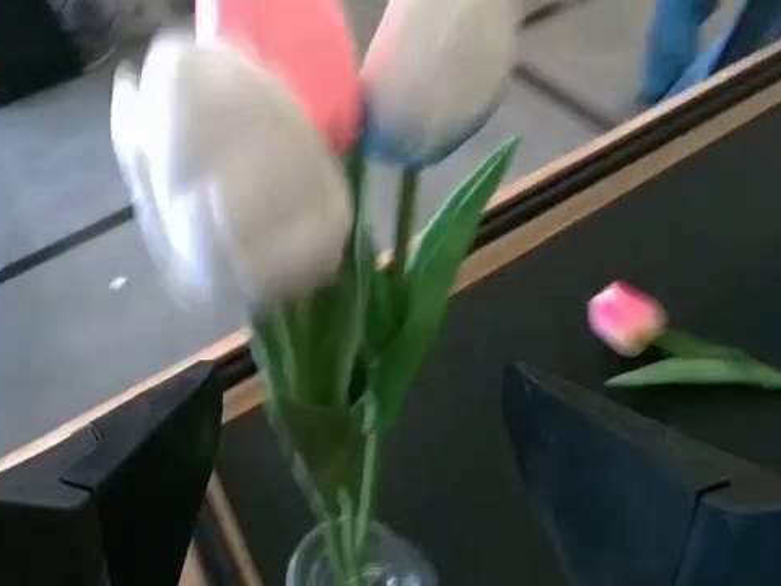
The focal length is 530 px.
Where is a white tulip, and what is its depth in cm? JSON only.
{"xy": [441, 51], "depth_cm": 11.0}
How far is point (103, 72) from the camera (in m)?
2.679
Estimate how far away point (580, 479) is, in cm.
8.1
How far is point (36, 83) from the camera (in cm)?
265.9
